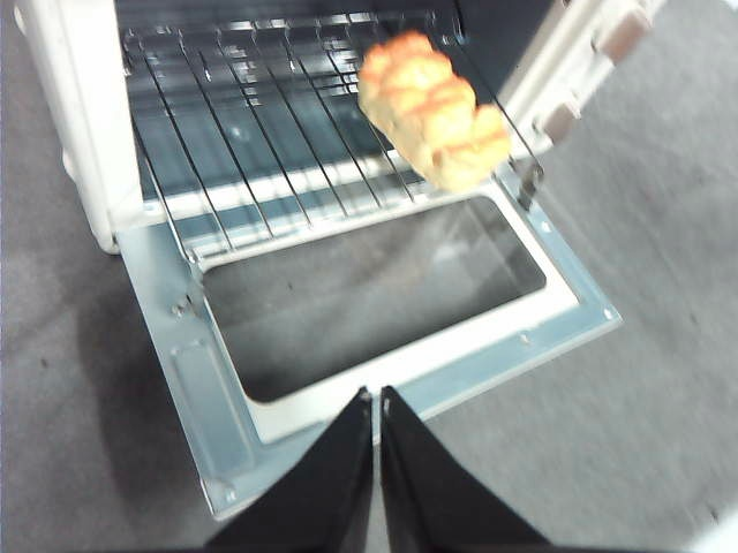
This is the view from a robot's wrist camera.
* **est. distance pixel column 449, row 31 to pixel column 123, row 196 (m):** 0.267
* **depth reading for pixel column 386, row 93 (m):** 0.313
* **pixel column 123, row 196 depth (from camera) (m):** 0.270
* **pixel column 449, row 31 depth beyond pixel column 281, row 483 (m):** 0.319
* **measured depth of pixel column 650, row 277 (m):** 0.467
* **3D distance between pixel column 281, row 483 and pixel column 104, row 275 (m):** 0.289
* **direct distance pixel column 386, row 93–pixel column 132, row 421 (m):** 0.235
* **pixel column 104, row 275 camera depth (m):** 0.322
